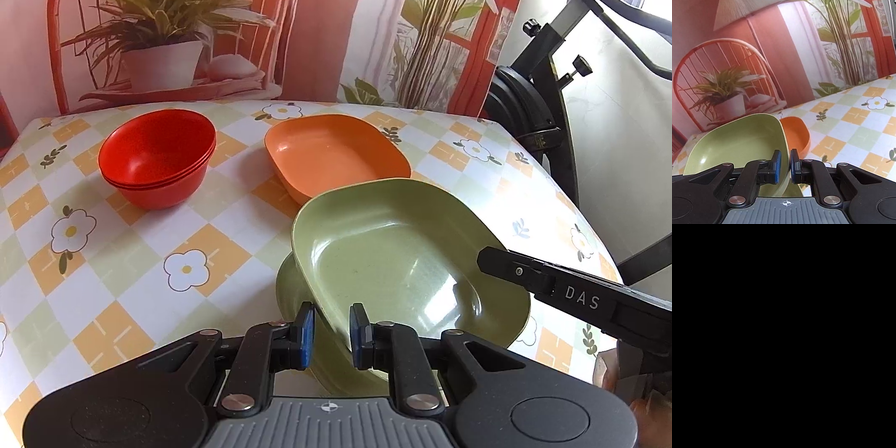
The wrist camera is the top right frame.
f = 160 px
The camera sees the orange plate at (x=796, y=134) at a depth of 39 centimeters.
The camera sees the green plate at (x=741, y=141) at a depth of 21 centimeters.
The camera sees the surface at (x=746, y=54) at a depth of 53 centimeters.
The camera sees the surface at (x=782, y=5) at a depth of 44 centimeters.
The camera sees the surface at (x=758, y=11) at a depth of 45 centimeters.
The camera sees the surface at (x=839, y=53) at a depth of 54 centimeters.
